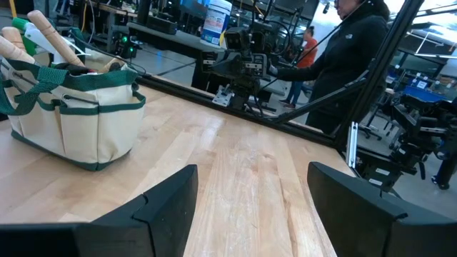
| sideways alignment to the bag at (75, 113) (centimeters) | 19.8 to the left |
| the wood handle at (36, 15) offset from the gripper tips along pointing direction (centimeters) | 22.4 |
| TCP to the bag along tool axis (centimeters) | 17.0 |
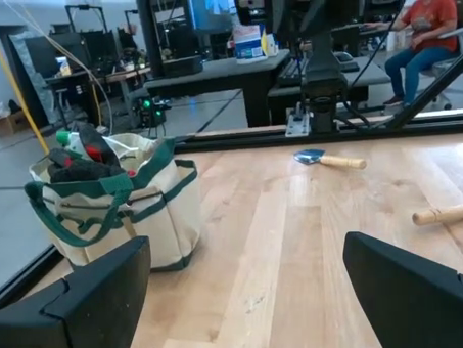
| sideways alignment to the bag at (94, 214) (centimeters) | 12.7 to the left |
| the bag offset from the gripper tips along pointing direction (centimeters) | 19.6 |
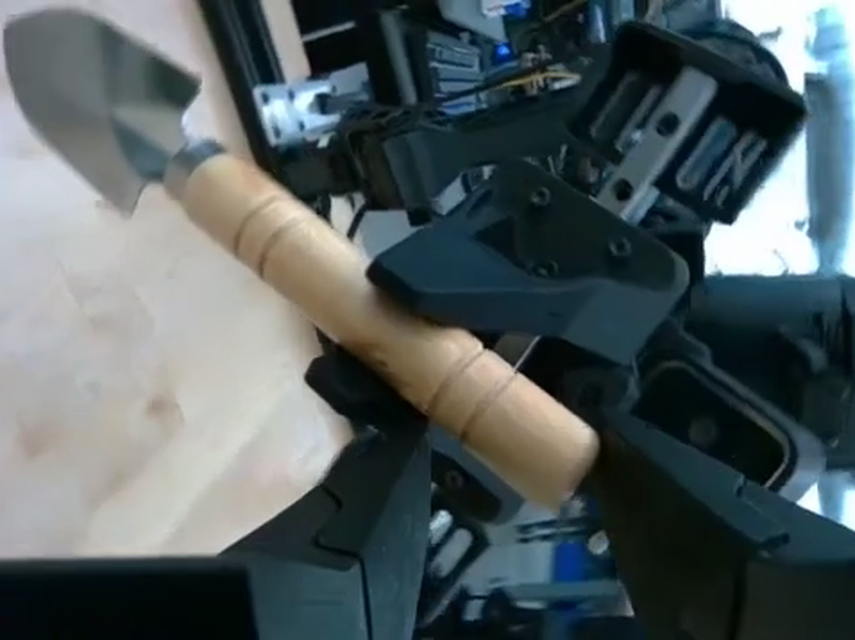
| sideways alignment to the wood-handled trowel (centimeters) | 8.0 to the left |
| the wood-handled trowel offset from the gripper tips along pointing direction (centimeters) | 2.9 |
